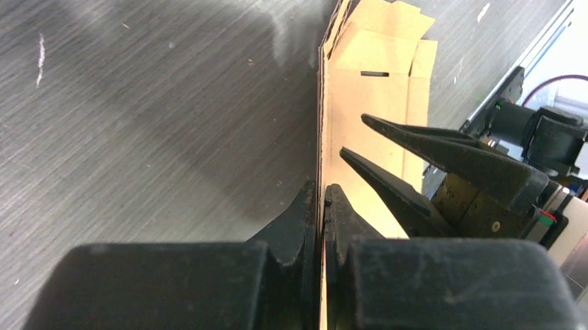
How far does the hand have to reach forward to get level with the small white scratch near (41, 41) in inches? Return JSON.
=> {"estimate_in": 2.2}
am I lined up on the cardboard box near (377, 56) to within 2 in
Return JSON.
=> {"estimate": false}
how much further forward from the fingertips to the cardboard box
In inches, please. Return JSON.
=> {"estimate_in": 7.0}
